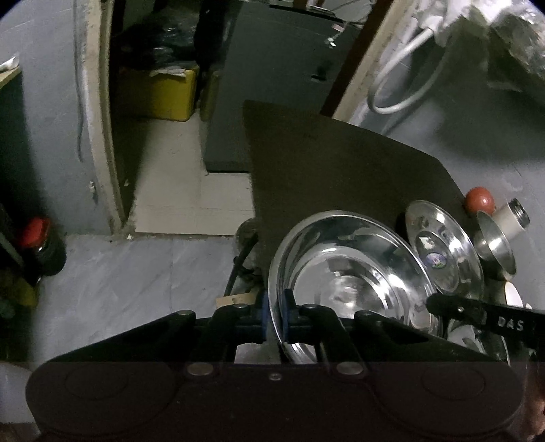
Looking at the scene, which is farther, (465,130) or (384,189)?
(465,130)

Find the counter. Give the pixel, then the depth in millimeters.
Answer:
[334,170], 312 millimeters

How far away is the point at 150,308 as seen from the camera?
2.718ft

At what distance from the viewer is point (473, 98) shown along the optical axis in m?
0.395

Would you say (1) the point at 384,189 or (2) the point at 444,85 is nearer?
(1) the point at 384,189

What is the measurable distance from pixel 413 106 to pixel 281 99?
21.97 inches

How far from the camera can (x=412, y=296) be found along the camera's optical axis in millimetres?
191

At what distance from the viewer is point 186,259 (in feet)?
3.257

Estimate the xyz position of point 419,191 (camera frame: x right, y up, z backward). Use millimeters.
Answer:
(235, 67, -367)

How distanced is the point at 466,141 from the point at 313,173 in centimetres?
44.7

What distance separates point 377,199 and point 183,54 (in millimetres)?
1402

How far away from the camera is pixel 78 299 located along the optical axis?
0.731m

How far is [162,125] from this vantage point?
1389mm

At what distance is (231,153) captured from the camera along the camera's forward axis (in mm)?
1185

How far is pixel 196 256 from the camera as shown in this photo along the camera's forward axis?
3.334 feet

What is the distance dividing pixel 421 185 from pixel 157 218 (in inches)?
39.82

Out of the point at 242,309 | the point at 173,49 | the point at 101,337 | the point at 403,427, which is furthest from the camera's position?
the point at 173,49

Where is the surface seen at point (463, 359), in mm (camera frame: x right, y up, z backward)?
(55, -37, -52)
